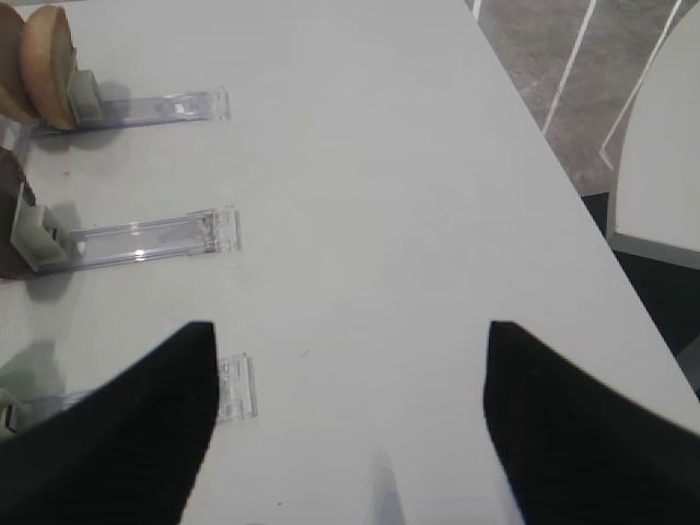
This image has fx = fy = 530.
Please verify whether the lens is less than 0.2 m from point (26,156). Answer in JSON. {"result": false}
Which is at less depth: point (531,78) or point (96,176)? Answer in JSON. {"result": "point (96,176)"}
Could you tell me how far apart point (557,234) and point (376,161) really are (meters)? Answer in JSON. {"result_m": 0.138}
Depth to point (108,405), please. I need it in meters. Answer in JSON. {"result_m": 0.082}
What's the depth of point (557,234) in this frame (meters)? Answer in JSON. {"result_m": 0.369}
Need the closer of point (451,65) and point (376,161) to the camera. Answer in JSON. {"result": "point (376,161)"}
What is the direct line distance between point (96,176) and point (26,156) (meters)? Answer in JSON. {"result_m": 0.052}
